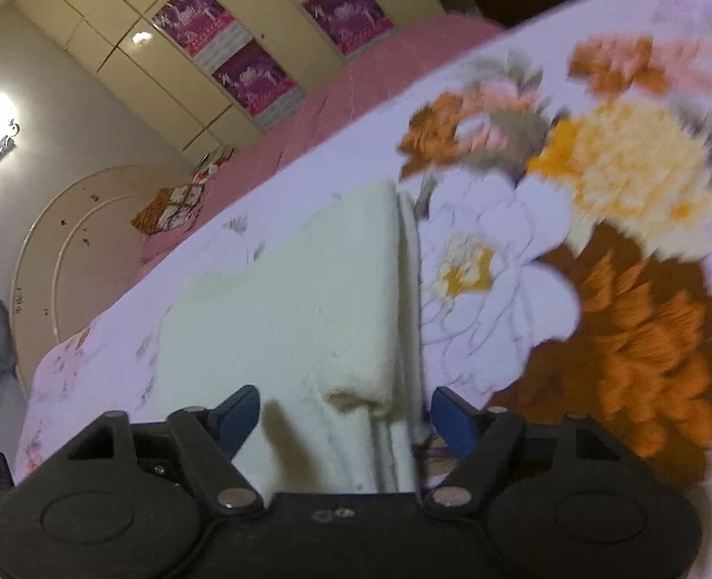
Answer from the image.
Query: Ranking point (399, 123) and point (478, 120) by distance from the camera, which comes out farther?
Result: point (399, 123)
Query: Please determine whether point (658, 245) is closer to the camera than point (292, 231).
Result: yes
Query: Under 10 inches from the camera, point (538, 310)?
Result: yes
